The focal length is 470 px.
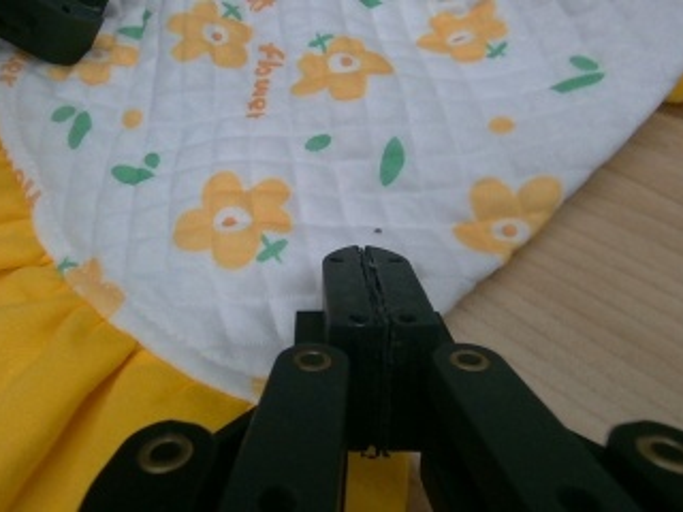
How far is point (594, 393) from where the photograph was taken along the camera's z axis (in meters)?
0.108

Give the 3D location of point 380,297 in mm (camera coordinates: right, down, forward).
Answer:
(7, 7, 83)

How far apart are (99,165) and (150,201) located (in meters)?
0.025

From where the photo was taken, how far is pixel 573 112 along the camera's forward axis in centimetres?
12.4

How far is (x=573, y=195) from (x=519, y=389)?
87 mm

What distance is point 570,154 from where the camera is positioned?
0.389 feet

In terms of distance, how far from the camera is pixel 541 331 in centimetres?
11.5

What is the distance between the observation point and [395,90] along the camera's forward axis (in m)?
0.135

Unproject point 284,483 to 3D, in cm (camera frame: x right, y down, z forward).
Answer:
(-0.6, 2.4, 4.8)

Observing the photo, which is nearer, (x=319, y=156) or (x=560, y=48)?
(x=319, y=156)

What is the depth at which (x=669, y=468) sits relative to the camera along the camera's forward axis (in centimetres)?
5.4

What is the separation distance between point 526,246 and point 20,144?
0.150m

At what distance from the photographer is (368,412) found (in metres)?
0.076

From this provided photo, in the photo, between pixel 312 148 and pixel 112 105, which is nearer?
pixel 312 148

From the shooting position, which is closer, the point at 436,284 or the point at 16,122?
the point at 436,284

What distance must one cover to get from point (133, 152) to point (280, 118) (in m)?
0.042

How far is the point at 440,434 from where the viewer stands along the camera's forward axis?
0.231ft
